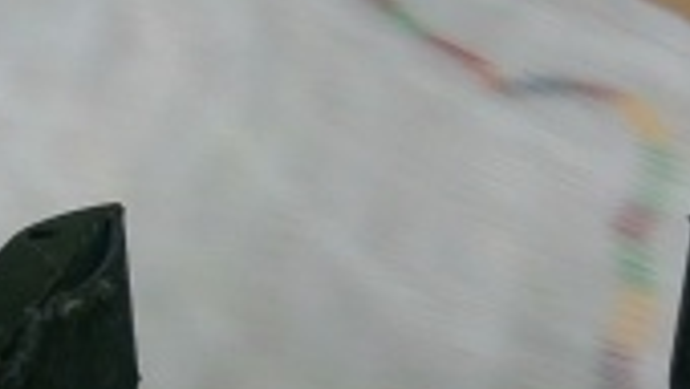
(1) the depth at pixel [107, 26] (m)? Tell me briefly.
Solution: In this image, the depth of pixel [107, 26] is roughly 0.239 metres.
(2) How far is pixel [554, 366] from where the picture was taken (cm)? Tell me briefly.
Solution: Pixel [554, 366] lies at roughly 18.3 centimetres from the camera.
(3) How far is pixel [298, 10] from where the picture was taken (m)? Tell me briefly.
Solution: Looking through the camera, pixel [298, 10] is about 0.241 metres away.
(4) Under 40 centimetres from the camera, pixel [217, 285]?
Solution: yep
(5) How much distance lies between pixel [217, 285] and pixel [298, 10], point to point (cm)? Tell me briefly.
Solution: A string stretched from pixel [217, 285] to pixel [298, 10] would measure 8.5 centimetres.
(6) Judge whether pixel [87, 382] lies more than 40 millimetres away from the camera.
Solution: yep
